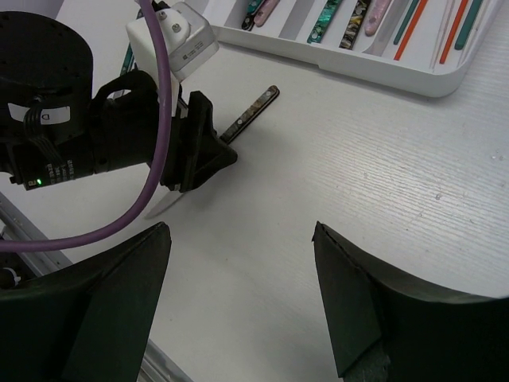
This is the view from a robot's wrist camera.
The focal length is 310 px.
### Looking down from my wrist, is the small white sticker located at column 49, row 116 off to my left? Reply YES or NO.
YES

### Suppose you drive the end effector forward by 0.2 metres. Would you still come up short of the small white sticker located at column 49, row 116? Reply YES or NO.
NO

